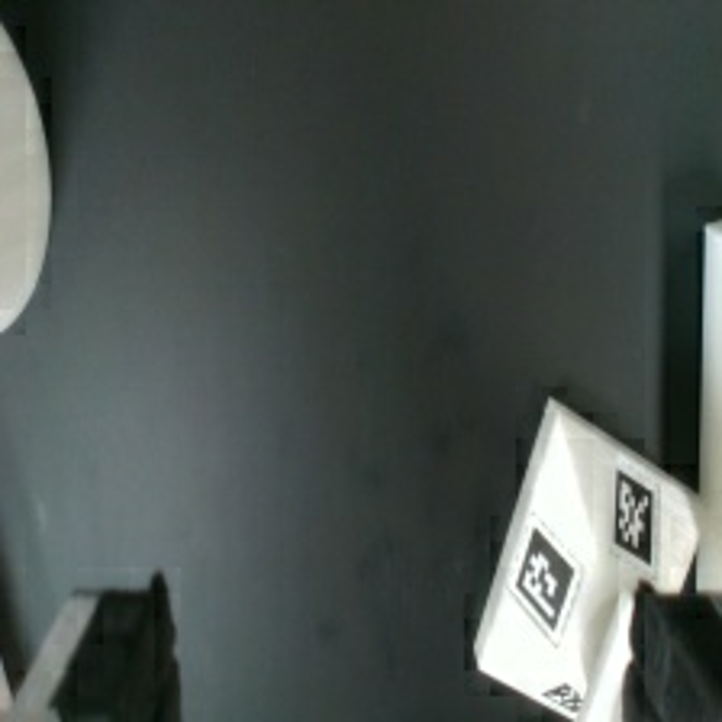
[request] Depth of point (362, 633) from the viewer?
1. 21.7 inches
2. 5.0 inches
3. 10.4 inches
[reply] 3.
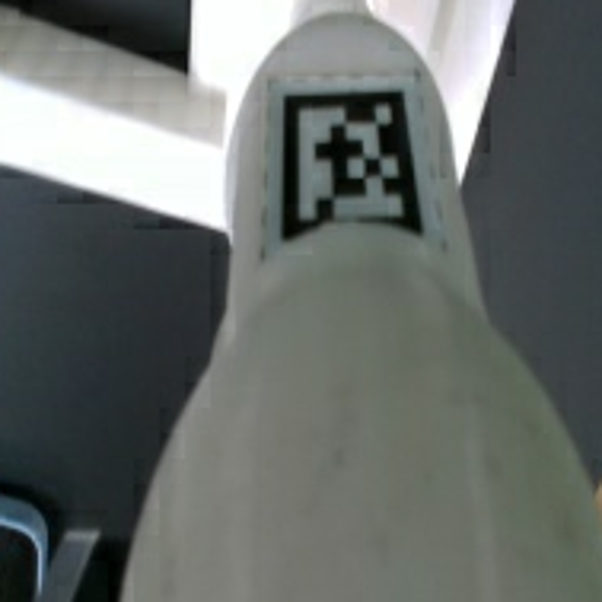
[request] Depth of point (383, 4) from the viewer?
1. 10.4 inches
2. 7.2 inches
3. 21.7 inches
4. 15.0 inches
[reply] 2.
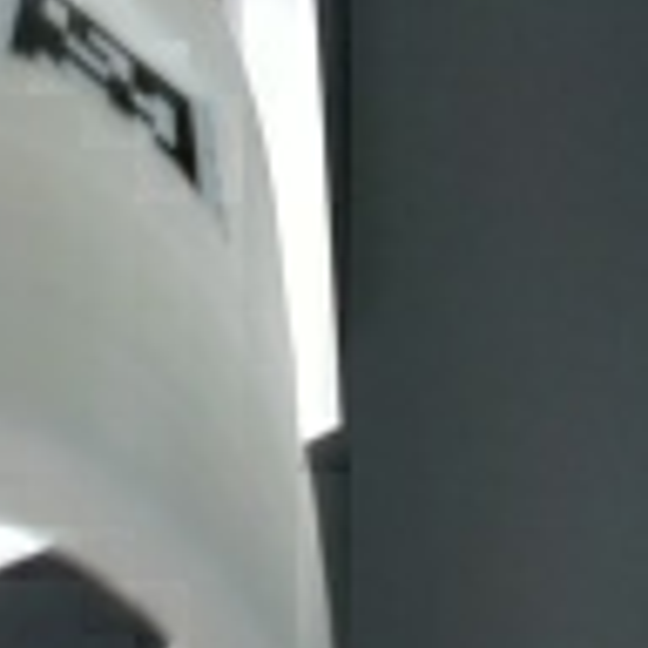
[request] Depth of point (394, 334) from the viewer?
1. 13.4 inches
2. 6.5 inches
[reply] 1.
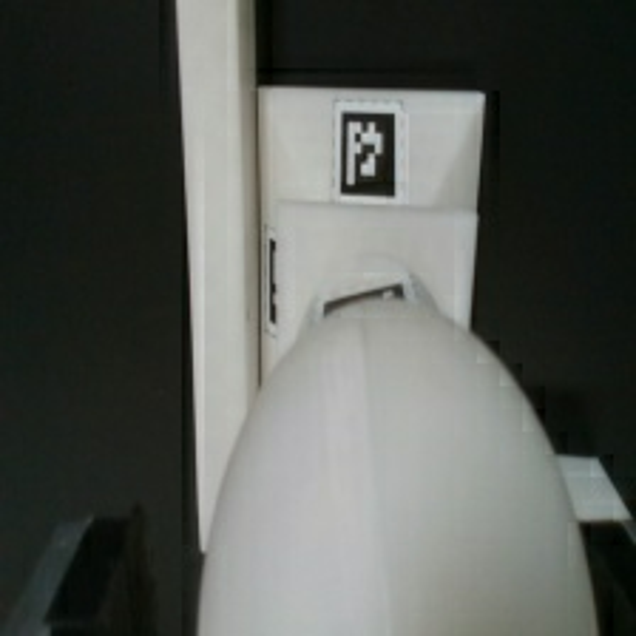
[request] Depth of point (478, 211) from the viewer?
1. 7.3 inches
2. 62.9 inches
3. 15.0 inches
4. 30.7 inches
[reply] 1.
